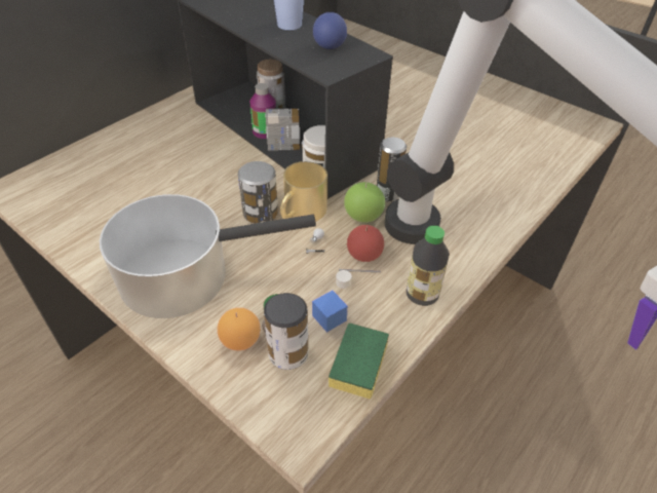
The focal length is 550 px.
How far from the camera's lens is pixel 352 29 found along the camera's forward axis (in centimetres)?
177.3

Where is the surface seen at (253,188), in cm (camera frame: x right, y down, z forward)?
(-14.4, -11.1, 106.0)

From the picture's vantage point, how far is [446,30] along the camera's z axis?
160.1 centimetres

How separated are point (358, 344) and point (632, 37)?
39.60 inches

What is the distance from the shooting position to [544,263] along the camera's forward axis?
5.989 feet

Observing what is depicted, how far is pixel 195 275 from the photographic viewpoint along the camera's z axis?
919 millimetres

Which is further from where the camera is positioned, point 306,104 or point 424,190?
point 306,104

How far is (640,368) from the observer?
1661 mm

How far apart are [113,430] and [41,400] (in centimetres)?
24.3

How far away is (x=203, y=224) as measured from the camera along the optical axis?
104.2 centimetres

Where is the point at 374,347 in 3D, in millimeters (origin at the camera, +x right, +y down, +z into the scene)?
(74, 162, 887)

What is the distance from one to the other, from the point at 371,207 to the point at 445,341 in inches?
30.81

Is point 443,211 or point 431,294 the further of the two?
point 443,211

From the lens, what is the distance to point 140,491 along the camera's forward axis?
1390 mm

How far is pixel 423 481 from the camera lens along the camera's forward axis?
1417 millimetres

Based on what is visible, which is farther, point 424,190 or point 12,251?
point 12,251

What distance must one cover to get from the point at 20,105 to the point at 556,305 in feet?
5.345
